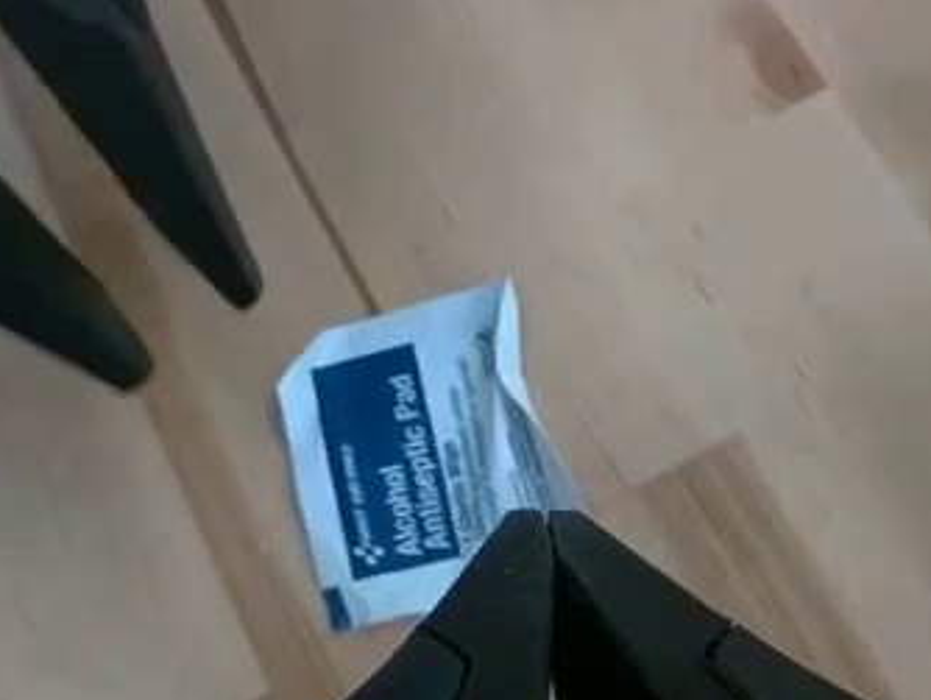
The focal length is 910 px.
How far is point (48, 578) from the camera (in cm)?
16.0
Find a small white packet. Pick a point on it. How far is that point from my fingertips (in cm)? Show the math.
Where the fingertips would meet: pixel (565, 563), depth ≈ 10.9 cm
Small white packet: pixel (422, 453), depth ≈ 15.3 cm
Ahead = object depth - fingertip depth = 15.3 - 10.9 = 4.4 cm
Right of the fingertips ≈ -2.0 cm
Down from the fingertips ≈ -1.1 cm
Straight-line distance = sqrt(ahead^2 + right^2 + down^2) = sqrt(4.4^2 + (-2.0)^2 + (-1.1)^2) = 5.0 cm
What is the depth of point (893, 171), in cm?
15.0
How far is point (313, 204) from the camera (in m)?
0.164
